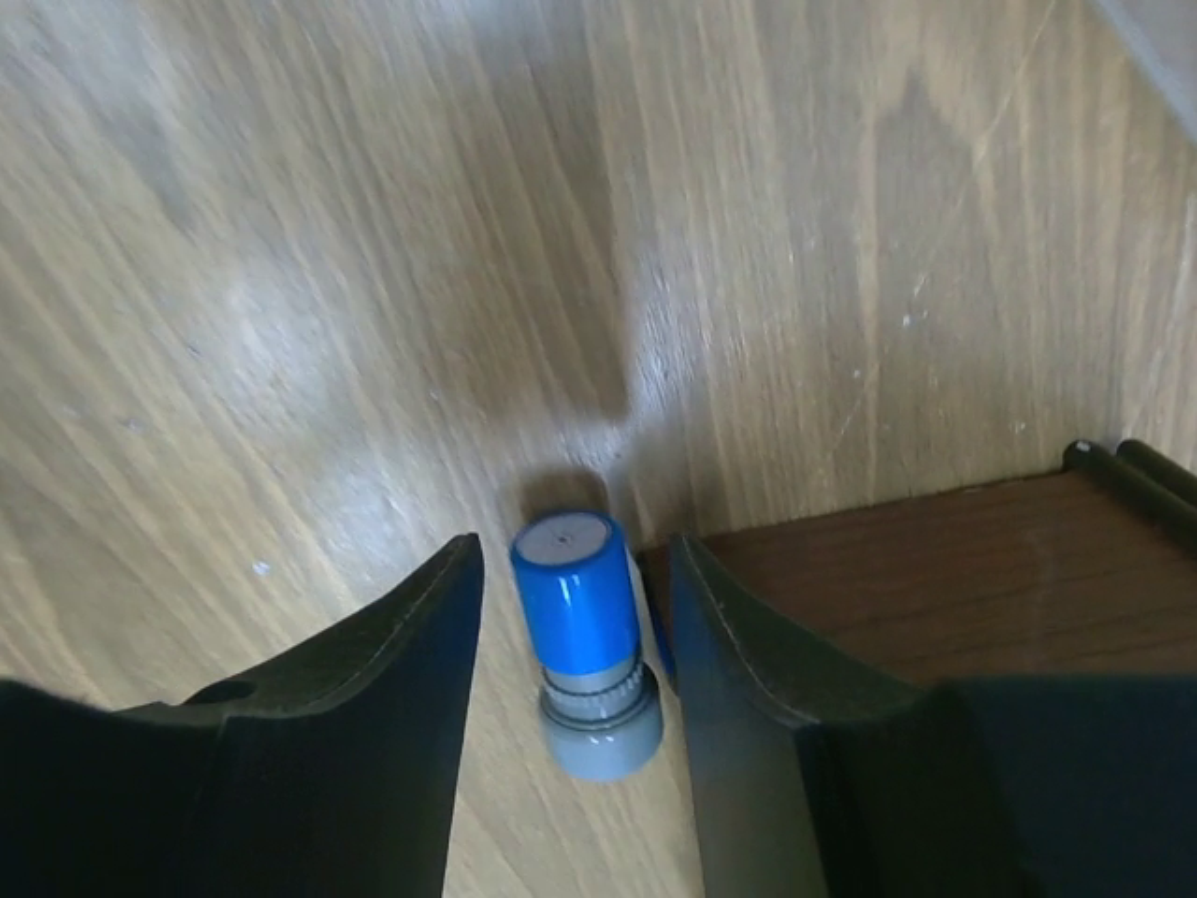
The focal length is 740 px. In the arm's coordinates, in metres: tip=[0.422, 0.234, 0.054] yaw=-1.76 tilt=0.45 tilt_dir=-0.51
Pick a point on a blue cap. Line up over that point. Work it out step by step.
Blue cap: at (567, 556)
Spot straight below the gripper: (556, 469)
Error right in the picture ≈ 0.000 m
Error up in the picture ≈ -0.010 m
Picture right, in the arm's axes = (cos(yaw), sin(yaw)) = (cos(-1.76), sin(-1.76)) = (-0.188, -0.982)
Picture up, in the arm's axes = (-sin(yaw), cos(yaw)) = (0.982, -0.188)
Move = error right × picture right + error up × picture up = 0.000 × (-0.188, -0.982) + (-0.010) × (0.982, -0.188) = (-0.010, 0.002) m
Target = tip + move = (0.422, 0.234) + (-0.010, 0.002) = (0.412, 0.236) m
Distance to move = √((-0.010)² + 0.002²) = 0.010 m
Lined up before moving (within 0.02 m)? 0.010 < 0.02, so yes
